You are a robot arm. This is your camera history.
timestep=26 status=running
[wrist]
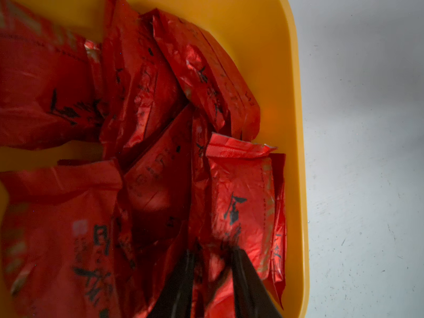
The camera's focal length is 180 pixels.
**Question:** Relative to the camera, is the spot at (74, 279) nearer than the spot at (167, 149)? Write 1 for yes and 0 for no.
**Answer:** 1

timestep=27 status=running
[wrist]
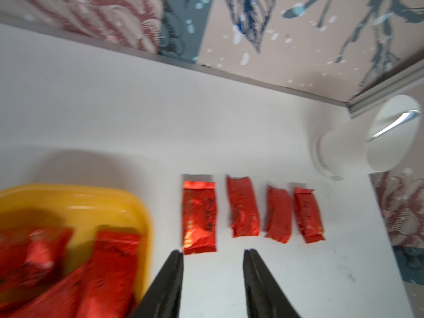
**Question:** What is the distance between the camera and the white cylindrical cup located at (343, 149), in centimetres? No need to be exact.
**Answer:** Approximately 37cm.

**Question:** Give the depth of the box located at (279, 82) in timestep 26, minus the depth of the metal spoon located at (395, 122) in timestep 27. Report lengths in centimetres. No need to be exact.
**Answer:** -24cm.

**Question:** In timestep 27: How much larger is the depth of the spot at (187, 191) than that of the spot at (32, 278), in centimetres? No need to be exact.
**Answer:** Approximately 10cm.

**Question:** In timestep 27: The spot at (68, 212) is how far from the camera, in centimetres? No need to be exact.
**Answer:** Approximately 23cm.

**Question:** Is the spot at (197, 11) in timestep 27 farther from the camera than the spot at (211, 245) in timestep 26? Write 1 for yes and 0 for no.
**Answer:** 1

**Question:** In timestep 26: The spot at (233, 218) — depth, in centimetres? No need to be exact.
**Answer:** Approximately 9cm.

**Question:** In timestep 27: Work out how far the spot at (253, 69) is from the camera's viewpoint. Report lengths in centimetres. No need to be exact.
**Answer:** Approximately 45cm.

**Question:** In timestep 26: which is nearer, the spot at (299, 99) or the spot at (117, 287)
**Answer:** The spot at (117, 287).

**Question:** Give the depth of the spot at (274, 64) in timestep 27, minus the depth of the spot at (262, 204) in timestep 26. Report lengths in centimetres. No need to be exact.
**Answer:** 35cm.

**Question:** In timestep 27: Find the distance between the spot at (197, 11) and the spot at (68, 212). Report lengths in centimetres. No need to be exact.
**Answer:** Approximately 37cm.

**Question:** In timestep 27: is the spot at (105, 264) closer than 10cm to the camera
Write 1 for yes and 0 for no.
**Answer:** 0

